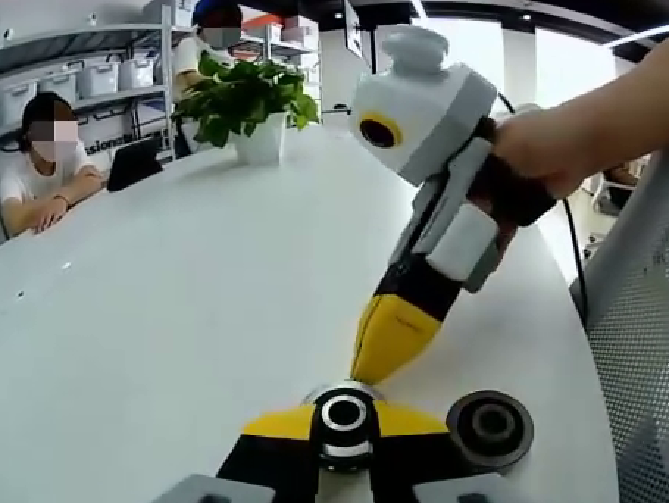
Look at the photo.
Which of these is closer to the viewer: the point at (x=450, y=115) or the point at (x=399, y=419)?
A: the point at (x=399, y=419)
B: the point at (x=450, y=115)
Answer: A
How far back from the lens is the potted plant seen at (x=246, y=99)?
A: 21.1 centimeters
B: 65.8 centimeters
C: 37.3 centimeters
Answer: B
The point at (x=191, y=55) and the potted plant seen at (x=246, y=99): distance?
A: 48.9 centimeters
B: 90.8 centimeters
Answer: B
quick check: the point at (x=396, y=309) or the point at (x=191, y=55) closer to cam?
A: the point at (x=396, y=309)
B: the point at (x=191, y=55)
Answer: A
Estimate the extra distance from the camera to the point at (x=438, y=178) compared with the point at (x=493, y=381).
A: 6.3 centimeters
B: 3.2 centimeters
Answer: B
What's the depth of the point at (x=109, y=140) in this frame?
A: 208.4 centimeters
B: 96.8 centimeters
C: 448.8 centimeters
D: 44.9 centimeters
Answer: A
